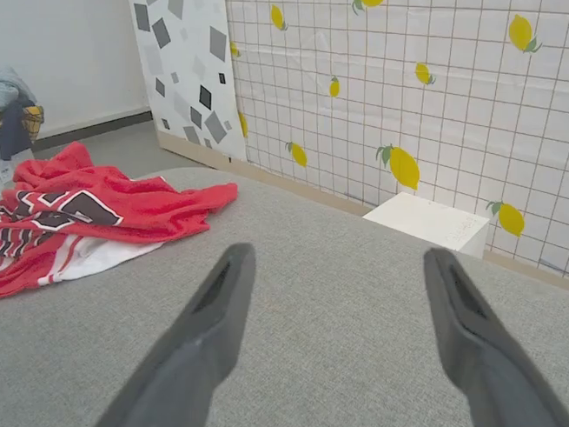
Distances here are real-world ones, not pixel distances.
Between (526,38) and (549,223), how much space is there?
0.338 metres

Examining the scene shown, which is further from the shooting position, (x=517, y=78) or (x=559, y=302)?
(x=517, y=78)

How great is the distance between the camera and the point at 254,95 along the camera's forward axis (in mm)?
1233

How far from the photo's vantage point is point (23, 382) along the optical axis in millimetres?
299

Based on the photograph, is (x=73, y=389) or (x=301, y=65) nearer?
(x=73, y=389)

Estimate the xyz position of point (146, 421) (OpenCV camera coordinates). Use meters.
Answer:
(-0.021, 0.032, 0.067)

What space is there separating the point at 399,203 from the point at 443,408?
734 mm

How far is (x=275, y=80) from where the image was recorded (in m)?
1.148

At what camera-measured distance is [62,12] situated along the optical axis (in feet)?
5.659

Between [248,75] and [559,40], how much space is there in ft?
2.590

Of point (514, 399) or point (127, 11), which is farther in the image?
point (127, 11)

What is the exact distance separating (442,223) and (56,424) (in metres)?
0.753

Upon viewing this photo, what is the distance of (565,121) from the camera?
68.6 cm

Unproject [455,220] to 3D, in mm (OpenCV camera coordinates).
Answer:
(357, 15, 859)

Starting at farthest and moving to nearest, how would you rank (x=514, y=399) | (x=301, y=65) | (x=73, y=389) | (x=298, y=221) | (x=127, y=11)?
1. (x=127, y=11)
2. (x=301, y=65)
3. (x=298, y=221)
4. (x=73, y=389)
5. (x=514, y=399)

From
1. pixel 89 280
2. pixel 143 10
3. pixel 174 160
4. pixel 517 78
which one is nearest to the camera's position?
pixel 89 280

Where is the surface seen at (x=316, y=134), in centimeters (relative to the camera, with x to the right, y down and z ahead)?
(8.9, -20.5, 111.6)

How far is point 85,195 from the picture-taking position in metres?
0.392

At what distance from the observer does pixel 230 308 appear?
9.0 centimetres

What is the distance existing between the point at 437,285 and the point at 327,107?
1.002m

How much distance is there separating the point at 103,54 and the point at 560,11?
1.761 meters

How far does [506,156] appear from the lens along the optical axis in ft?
2.556

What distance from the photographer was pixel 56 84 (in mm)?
1808
